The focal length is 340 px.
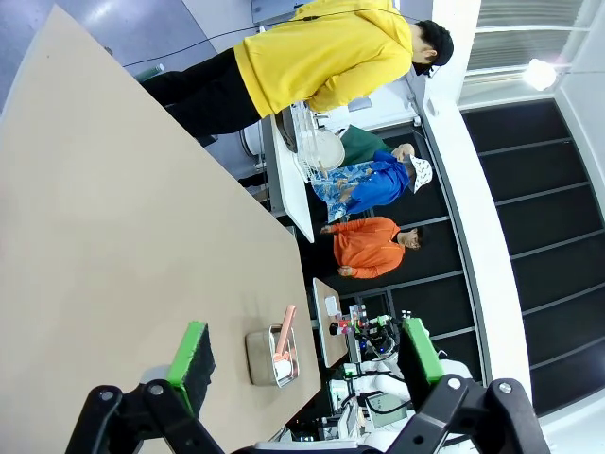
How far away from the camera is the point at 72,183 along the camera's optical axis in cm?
29.6

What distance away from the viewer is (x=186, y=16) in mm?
2493

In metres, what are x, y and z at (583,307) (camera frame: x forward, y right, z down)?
(3.055, 3.379, 0.909)

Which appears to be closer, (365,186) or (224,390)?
(224,390)

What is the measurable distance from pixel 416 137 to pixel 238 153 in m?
2.221

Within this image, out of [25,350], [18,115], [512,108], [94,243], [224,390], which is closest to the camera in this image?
[25,350]

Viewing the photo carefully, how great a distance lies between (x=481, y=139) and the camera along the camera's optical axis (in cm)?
370.5

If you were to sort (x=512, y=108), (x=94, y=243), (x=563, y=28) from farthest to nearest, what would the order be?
(x=512, y=108), (x=563, y=28), (x=94, y=243)

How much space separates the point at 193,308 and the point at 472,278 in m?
3.669

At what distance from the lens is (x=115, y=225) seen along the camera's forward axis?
0.355m

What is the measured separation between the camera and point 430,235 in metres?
3.779

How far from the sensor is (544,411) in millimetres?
2971

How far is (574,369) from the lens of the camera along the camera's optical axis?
2957mm

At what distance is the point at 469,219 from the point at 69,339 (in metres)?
3.880

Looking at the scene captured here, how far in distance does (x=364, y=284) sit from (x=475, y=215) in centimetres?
149.6

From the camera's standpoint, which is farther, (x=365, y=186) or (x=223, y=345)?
(x=365, y=186)

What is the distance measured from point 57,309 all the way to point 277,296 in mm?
714

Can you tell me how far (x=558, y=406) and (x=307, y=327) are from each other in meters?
3.950

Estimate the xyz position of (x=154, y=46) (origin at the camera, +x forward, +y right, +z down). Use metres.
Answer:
(1.938, -0.992, -1.248)

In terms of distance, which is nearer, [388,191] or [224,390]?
[224,390]

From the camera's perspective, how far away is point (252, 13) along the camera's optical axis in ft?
9.402

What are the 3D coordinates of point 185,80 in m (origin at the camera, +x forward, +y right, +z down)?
(1.279, -0.482, -0.627)

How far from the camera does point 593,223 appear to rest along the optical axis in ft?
10.388
